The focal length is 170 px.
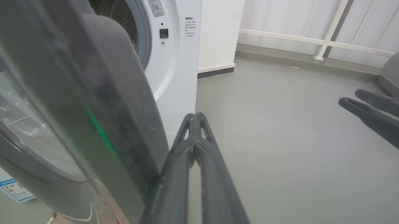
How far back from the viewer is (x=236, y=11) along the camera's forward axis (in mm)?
1091

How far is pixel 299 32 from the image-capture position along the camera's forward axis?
167.6 centimetres

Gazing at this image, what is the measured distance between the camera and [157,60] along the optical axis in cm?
44.8

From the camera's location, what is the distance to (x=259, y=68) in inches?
58.69

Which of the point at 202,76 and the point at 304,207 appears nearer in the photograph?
the point at 304,207

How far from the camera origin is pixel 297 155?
0.75m

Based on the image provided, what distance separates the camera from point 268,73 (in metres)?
1.42

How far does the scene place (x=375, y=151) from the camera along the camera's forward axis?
2.565 ft

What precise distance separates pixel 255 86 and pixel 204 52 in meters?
0.46

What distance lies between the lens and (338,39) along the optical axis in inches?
63.24

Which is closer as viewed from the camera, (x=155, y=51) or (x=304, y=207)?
(x=155, y=51)

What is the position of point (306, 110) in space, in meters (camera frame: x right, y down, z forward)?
(0.665, -0.009, 1.022)

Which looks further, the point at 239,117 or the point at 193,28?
the point at 239,117

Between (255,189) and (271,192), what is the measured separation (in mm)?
59

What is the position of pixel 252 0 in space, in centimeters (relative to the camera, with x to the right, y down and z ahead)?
(53.1, -112.6, 161.8)

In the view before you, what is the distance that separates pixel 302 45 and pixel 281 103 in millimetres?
1112

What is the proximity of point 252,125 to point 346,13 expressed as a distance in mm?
1602
